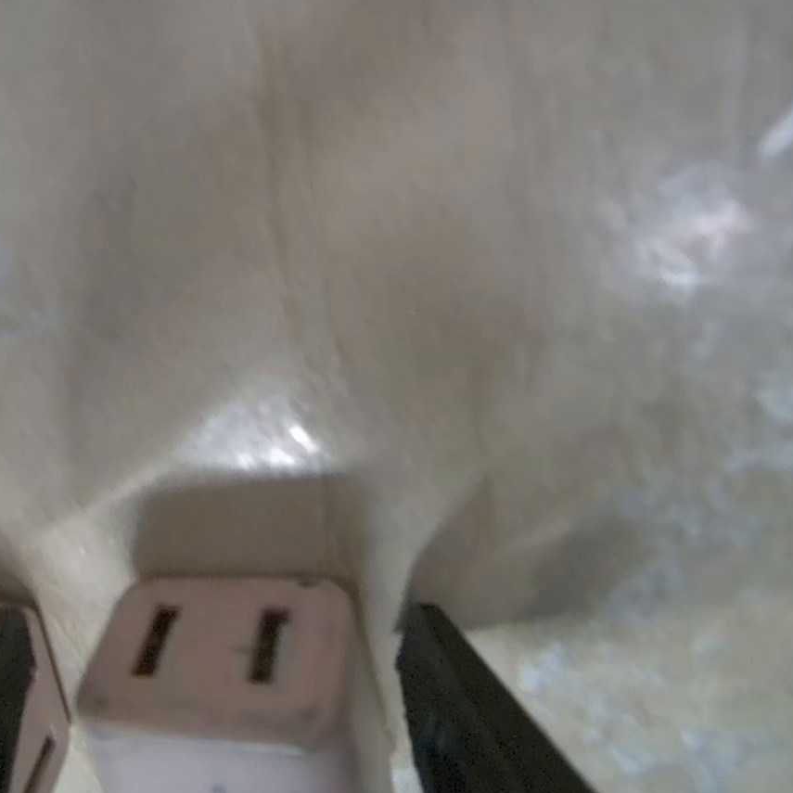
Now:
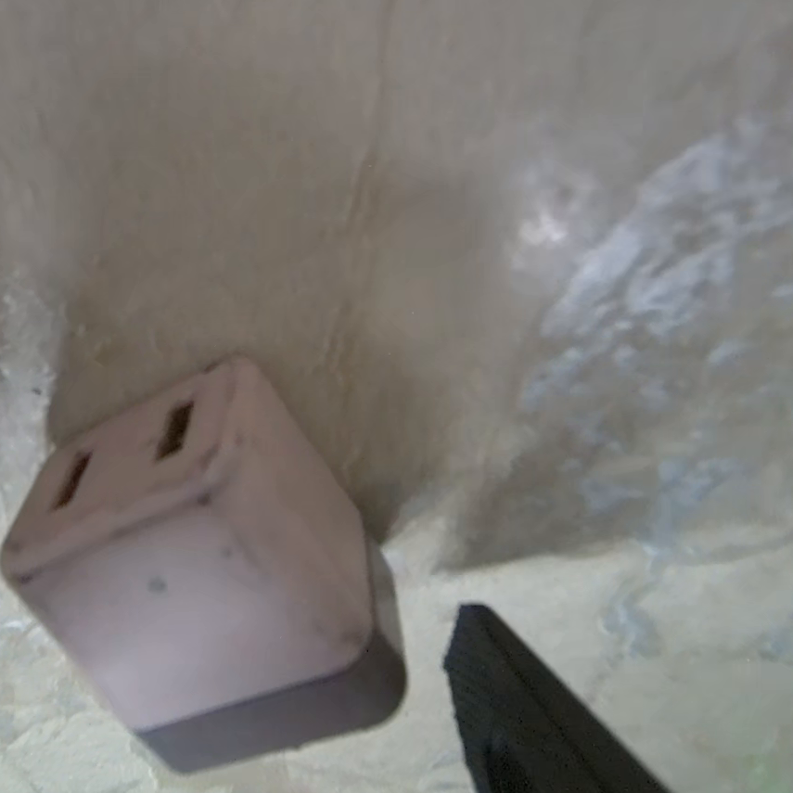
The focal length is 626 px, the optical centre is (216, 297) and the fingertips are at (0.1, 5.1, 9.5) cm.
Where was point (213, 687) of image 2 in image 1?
out of view
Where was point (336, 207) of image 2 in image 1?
[315, 521]
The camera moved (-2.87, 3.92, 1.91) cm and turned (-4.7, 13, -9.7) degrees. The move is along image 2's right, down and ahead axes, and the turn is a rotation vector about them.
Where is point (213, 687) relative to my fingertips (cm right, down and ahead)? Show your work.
Match in image 1: out of view, so can't triangulate
Estimated depth ≈ 8.3 cm
Right of the camera ≈ 0.0 cm
Down from the camera ≈ 4.9 cm
From the fingertips = (right, down, depth) − fingertips = (0.0, 4.9, 8.3) − (0.1, 5.1, 9.5) = (-0.1, -0.2, -1.2) cm
If I closed now, would that point be between the fingertips? yes
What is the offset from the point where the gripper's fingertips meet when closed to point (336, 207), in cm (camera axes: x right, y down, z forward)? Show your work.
Match in image 1: (315, 521)
Lens distortion: small, but non-square pixels can throw off triangulation
Estimated depth ≈ 8.2 cm
Right of the camera = (x − centre x) × depth ÷ focal length = (336 − 216) × 8.2 ÷ 626 = 1.6 cm
Down from the camera = (y − centre y) × depth ÷ focal length = (207 − 297) × 8.2 ÷ 626 = -1.2 cm
From the fingertips = (right, down, depth) − fingertips = (1.6, -1.2, 8.2) − (0.1, 5.1, 9.5) = (1.5, -6.3, -1.3) cm
If I closed now, would that point be between the fingertips? no
